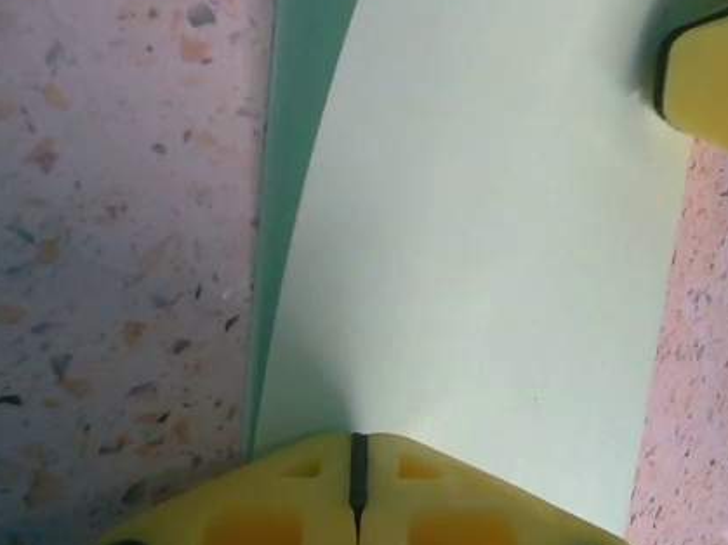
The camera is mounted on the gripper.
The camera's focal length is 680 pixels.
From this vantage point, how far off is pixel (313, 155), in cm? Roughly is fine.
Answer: 8 cm
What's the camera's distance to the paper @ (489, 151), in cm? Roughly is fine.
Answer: 10 cm
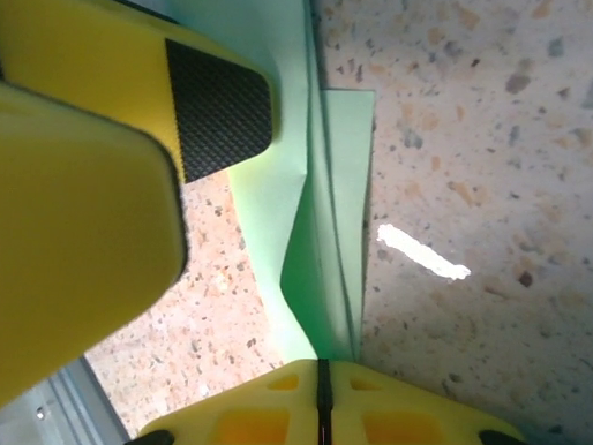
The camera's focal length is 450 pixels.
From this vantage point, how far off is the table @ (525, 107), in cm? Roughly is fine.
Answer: 6 cm
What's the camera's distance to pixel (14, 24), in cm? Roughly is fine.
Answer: 8 cm
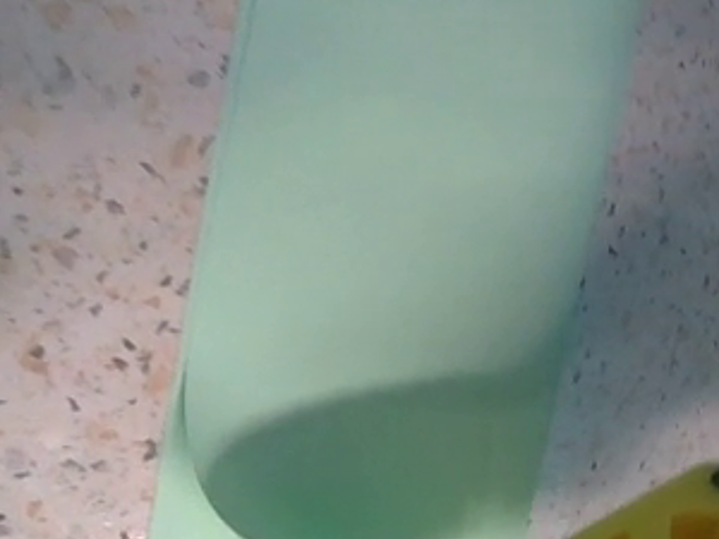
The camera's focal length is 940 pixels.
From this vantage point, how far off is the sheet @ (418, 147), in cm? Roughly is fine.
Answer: 17 cm
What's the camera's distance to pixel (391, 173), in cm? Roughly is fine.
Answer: 17 cm
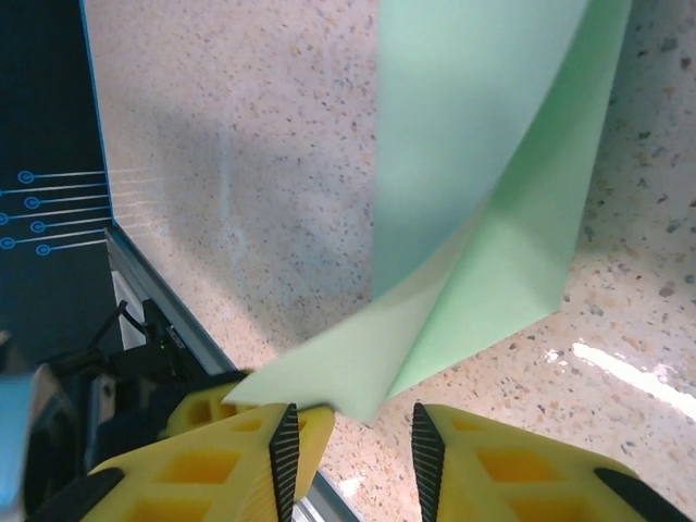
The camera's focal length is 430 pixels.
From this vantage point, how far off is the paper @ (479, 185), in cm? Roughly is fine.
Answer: 14 cm
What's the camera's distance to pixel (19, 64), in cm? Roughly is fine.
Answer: 53 cm
